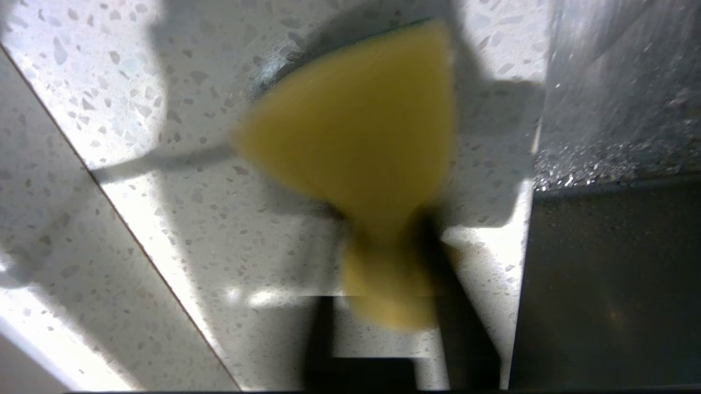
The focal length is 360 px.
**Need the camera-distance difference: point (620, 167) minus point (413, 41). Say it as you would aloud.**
Twenty-seven centimetres

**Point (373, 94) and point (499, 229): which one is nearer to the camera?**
Point (373, 94)

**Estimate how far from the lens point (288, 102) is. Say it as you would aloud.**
Nine centimetres

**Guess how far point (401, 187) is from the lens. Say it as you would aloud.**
Ten centimetres

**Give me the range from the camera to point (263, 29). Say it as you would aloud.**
Ten centimetres

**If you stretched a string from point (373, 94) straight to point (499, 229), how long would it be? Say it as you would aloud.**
Eight centimetres

